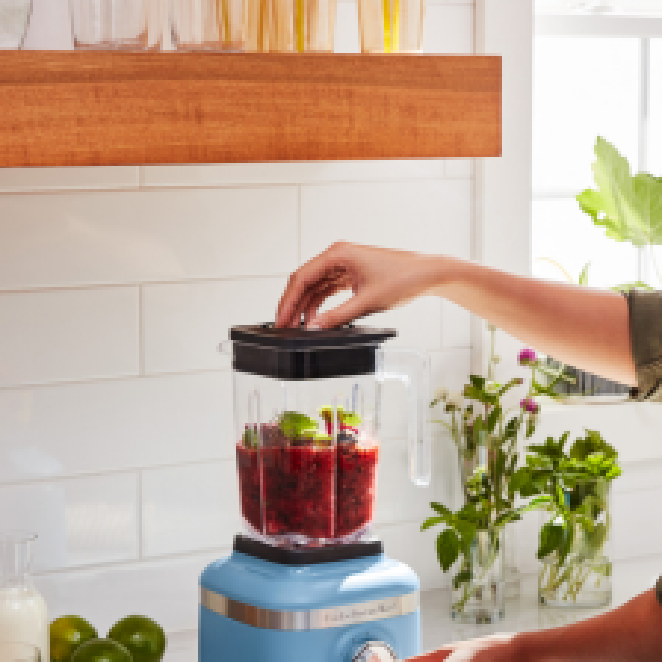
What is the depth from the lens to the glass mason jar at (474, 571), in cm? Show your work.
Opposite edges: (480, 531), (480, 623)
Physical span across the line of sight ~ 12.9 cm
Span in the image = 623 - 531 = 92 px
Focal length ~ 1480 px
Depth = focal length * physical span / span in the image = 1480 * 12.9 / 92 = 207.5 cm
